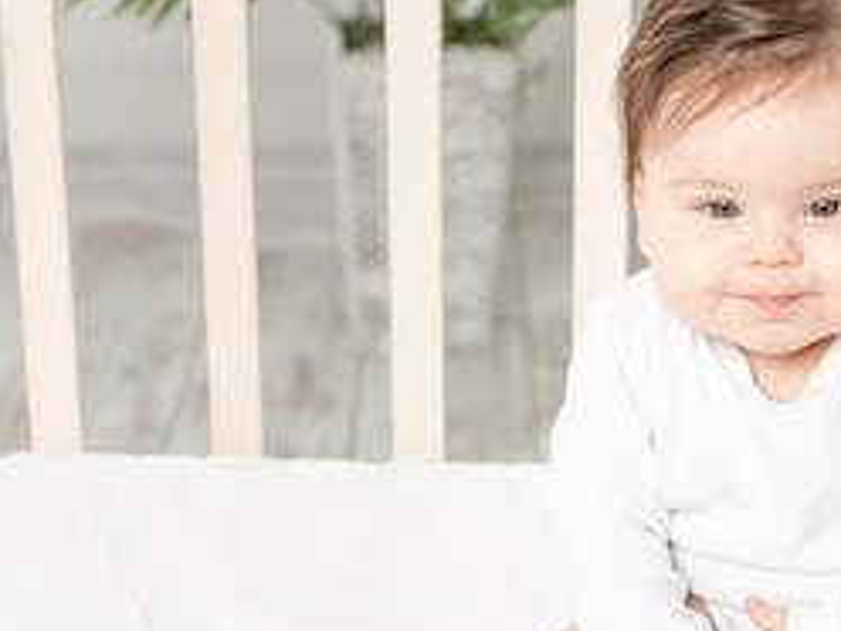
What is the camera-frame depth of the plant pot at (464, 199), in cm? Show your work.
Opposite edges: (457, 45), (457, 352)
Real size across the line of sight ≈ 35.2 cm
Apparent size = 352 − 45 = 307 px
Focal length ≈ 2280 px
Distance from the camera = focal length × real size ÷ apparent size = 2280 × 35.2 ÷ 307 = 261.4 cm
